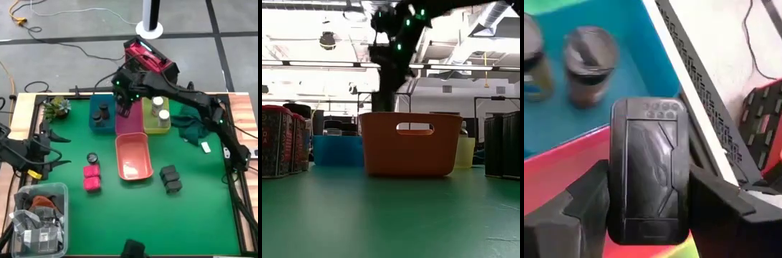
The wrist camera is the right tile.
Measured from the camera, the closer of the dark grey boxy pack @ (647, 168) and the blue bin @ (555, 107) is the dark grey boxy pack.
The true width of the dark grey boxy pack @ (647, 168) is 3.0 cm.
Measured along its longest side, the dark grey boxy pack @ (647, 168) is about 5.4 cm.
